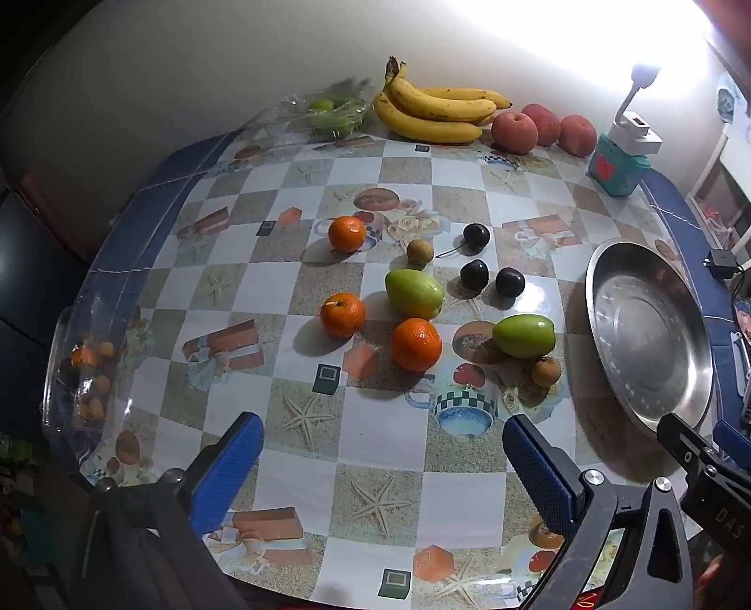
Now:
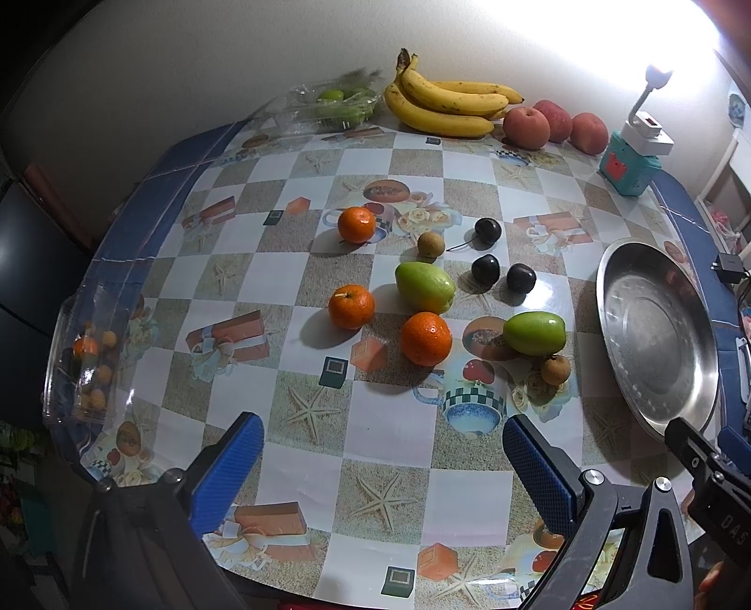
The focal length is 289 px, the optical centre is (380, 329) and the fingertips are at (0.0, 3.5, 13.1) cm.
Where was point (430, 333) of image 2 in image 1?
[420, 339]
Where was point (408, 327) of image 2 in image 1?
[398, 334]
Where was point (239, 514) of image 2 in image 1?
[237, 520]
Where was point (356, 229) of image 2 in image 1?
[347, 238]
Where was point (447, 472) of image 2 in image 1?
[440, 475]
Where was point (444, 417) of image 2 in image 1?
[435, 421]
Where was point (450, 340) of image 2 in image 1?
[440, 345]
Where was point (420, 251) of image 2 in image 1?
[409, 258]
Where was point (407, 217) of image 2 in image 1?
[397, 225]
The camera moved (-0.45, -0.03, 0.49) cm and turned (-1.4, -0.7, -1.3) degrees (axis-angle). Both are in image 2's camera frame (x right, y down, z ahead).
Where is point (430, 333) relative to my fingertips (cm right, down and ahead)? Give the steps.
Same point in image 1: (420, 339)
Lens distortion: small
Without the rotation = (420, 339) rotated by (1.4, 0.7, 1.3) degrees = (423, 333)
Disparity in x = 423 - 430 = -7 px, too small to triangulate
Depth by eye: about 20.2 cm
Right of the camera = (x - centre x) * depth / focal length = (430 - 380) * 20.2 / 289 = 3.5 cm
Down from the camera = (y - centre y) * depth / focal length = (333 - 329) * 20.2 / 289 = 0.3 cm
From the fingertips = (right, down, depth) - fingertips = (3.5, 0.3, 20.2) - (0.0, 3.5, 13.1) = (3.5, -3.2, 7.1) cm
Is that point where the fingertips would close? no
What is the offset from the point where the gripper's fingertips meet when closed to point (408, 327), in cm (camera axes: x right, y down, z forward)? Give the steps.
Same point in image 1: (398, 334)
Lens distortion: small
Without the rotation = (398, 334) rotated by (1.4, 0.7, 1.3) degrees = (402, 327)
Disparity in x = 402 - 408 = -6 px, too small to triangulate
Depth by eye: about 20.8 cm
Right of the camera = (x - centre x) * depth / focal length = (408 - 380) * 20.8 / 289 = 2.0 cm
Down from the camera = (y - centre y) * depth / focal length = (327 - 329) * 20.8 / 289 = -0.1 cm
From the fingertips = (right, down, depth) - fingertips = (2.0, -0.1, 20.8) - (0.0, 3.5, 13.1) = (2.0, -3.6, 7.7) cm
Is that point where the fingertips would close? no
